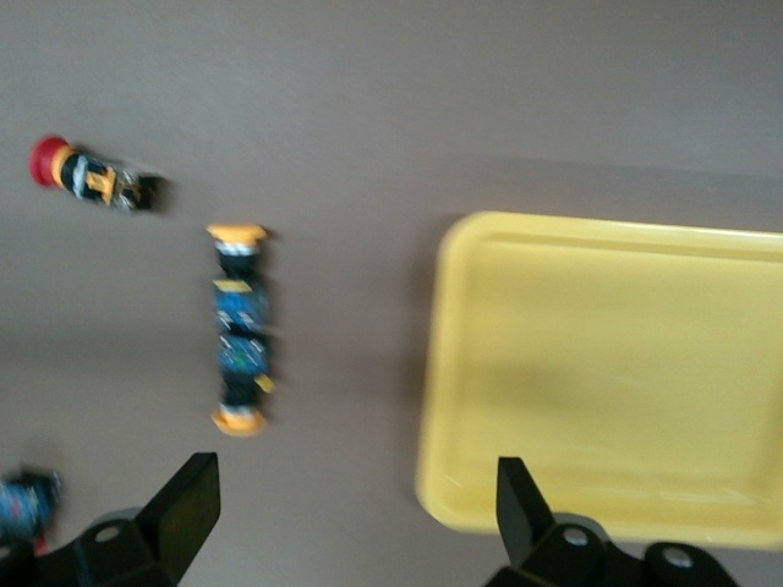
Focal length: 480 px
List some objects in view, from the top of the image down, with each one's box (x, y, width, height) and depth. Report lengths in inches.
- toy with red cap: [28, 135, 130, 77], 13.2 in
- yellow plastic tray: [417, 213, 366, 335], 15.2 in
- blue black toy figure: [208, 225, 65, 212], 13.9 in
- blue black toy figure: [0, 468, 61, 85], 15.8 in

